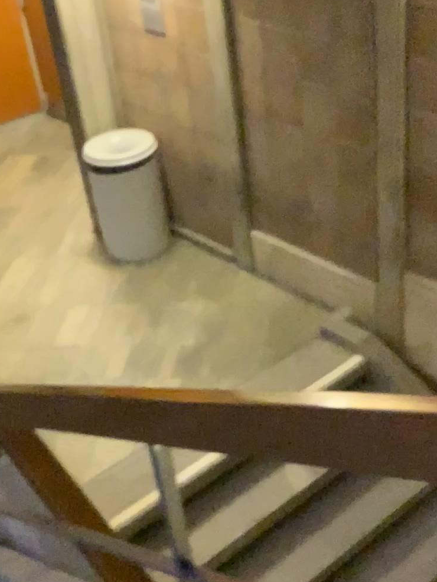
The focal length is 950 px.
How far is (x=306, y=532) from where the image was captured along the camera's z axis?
4.43 meters

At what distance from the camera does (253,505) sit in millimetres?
4425

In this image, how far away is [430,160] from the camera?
4.48m

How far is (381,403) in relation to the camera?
1.30m

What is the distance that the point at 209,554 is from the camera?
4138mm

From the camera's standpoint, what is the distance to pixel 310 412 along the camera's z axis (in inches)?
58.5

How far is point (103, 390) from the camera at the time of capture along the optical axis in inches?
84.2

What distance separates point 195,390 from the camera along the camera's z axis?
1.85 m

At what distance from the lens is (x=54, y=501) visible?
3.50 meters
